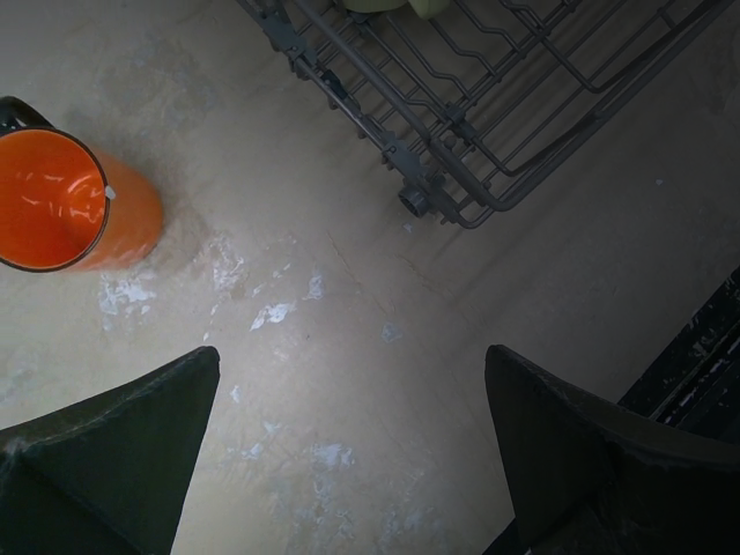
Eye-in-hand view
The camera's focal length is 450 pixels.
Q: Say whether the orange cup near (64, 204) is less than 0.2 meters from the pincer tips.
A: Nope
